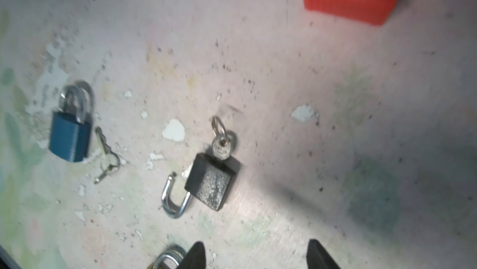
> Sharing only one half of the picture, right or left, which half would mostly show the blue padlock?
left
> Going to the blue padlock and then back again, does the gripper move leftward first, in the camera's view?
yes
